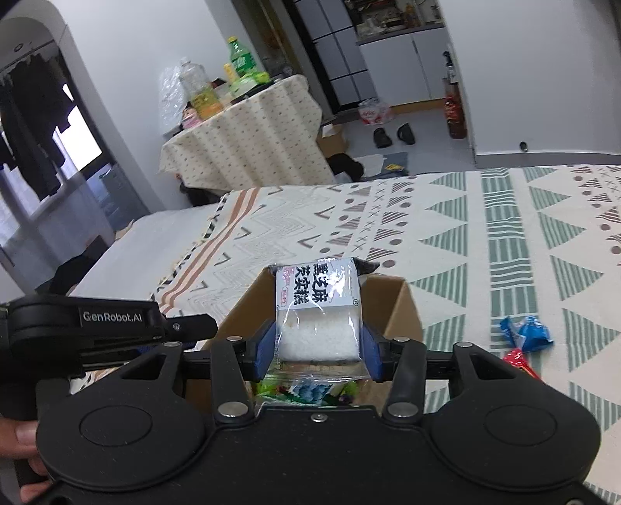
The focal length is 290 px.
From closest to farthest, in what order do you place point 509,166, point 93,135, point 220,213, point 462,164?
point 220,213, point 509,166, point 462,164, point 93,135

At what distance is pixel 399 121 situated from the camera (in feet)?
7.22

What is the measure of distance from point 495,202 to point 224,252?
538 millimetres

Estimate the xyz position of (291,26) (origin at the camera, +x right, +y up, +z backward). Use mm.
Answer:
(-302, 2537, -2470)

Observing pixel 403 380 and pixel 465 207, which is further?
pixel 465 207

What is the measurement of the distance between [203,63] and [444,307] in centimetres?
186.3

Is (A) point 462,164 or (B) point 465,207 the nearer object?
(B) point 465,207

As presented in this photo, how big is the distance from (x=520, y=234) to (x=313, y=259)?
12.51 inches

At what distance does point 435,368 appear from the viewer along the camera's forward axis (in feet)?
0.28

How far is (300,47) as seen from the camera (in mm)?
2629

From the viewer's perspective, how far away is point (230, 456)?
0.04m

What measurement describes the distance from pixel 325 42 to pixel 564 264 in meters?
3.26

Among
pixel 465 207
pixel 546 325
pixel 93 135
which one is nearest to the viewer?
pixel 546 325

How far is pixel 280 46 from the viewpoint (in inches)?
102.13

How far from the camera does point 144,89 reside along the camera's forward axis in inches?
50.99

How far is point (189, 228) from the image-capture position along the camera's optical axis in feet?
2.61

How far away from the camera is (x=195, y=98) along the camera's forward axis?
0.73 meters

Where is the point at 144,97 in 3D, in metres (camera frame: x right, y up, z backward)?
(-1.039, 0.940, -1.310)

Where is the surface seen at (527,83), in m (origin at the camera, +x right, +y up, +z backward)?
(0.944, 0.776, -0.874)

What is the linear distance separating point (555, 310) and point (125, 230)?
4.914 ft

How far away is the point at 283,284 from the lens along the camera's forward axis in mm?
146

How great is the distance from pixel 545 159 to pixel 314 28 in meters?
2.70

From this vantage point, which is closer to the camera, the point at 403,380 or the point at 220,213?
the point at 403,380
